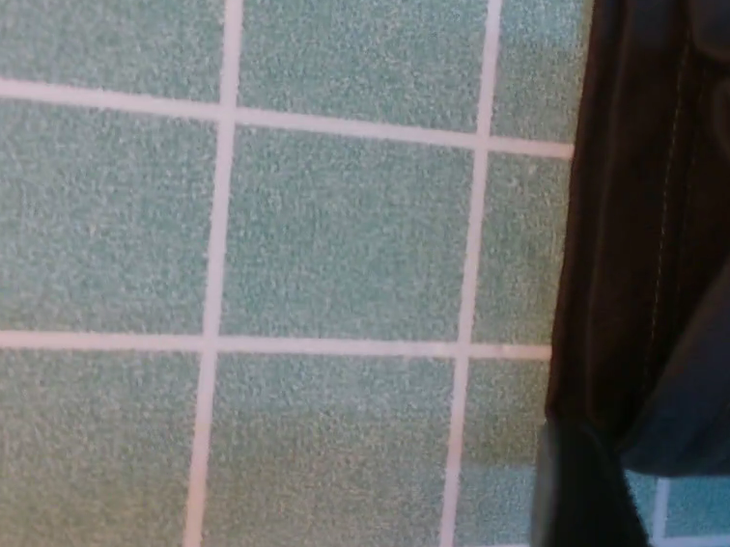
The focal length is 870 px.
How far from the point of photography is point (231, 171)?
5.81 inches

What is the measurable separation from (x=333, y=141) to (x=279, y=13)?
0.91 inches

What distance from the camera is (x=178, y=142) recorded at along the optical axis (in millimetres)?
145

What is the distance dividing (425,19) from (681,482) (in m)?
0.107

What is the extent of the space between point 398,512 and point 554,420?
0.035m

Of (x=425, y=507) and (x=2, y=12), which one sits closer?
(x=2, y=12)

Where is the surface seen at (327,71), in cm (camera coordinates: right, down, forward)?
(-0.6, -3.5, 15.1)

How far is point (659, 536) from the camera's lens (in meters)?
0.180

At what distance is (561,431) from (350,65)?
76 millimetres

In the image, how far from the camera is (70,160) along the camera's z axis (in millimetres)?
140

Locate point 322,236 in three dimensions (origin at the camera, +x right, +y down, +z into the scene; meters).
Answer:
(-0.007, -0.006, 0.153)

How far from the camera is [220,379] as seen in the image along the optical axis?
150 mm

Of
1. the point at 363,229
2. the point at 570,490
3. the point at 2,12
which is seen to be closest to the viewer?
the point at 570,490

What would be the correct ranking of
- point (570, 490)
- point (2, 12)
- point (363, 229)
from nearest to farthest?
point (570, 490) → point (2, 12) → point (363, 229)

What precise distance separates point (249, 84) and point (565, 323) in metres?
0.074

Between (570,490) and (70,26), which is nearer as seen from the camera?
(570,490)

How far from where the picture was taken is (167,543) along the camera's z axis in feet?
0.491

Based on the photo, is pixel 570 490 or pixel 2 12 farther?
pixel 2 12

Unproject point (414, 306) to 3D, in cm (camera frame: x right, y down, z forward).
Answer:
(0.9, 0.6, 16.0)

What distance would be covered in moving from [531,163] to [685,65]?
3.4 cm

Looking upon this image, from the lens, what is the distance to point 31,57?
137 mm

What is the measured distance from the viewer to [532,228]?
0.166 meters

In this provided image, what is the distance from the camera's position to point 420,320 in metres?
0.160
